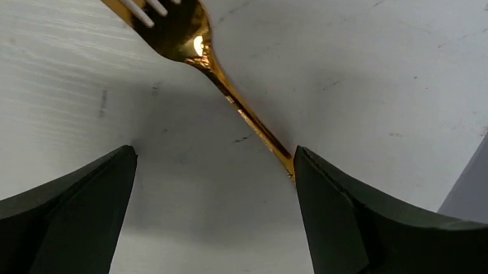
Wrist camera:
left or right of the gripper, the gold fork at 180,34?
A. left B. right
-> A. left
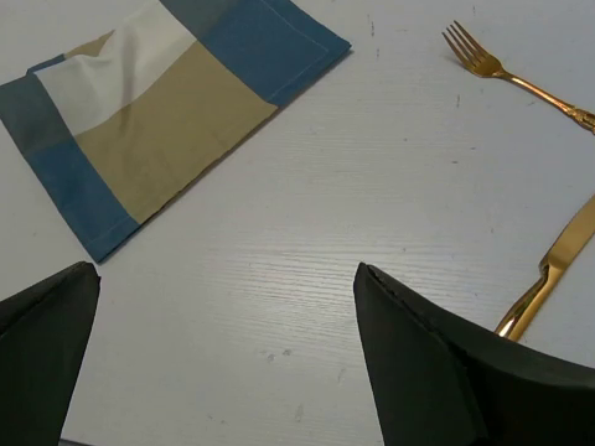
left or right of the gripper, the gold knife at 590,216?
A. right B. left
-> A. right
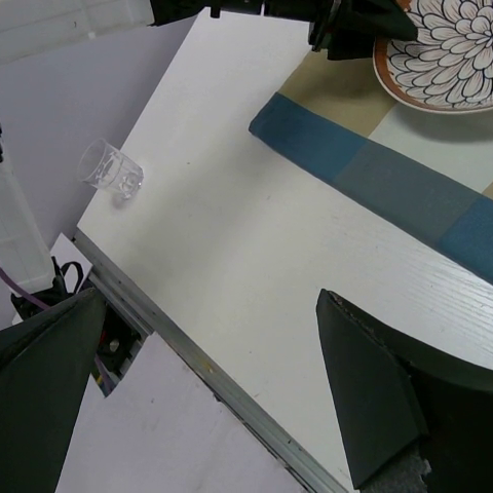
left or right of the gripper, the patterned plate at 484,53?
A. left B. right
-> B. right
